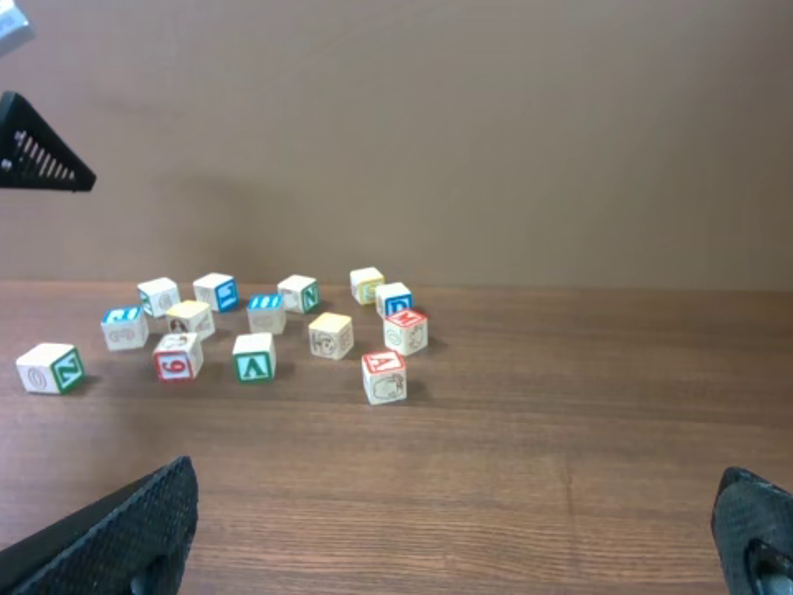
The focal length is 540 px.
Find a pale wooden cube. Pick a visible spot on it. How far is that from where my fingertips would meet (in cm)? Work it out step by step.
Where the fingertips would meet: pixel (454, 493), depth: about 9.5 cm
Pale wooden cube: pixel (52, 369), depth: about 43.2 cm
Forward = object depth - fingertip depth = 43.2 - 9.5 = 33.7 cm
Right of the fingertips: about -32.9 cm
Down from the fingertips: about 2.5 cm
Total distance = sqrt(forward^2 + right^2 + down^2) = sqrt(33.7^2 + (-32.9)^2 + 2.5^2) = 47.2 cm
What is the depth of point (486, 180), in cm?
59.0
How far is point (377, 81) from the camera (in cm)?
54.6
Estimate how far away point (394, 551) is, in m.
0.31
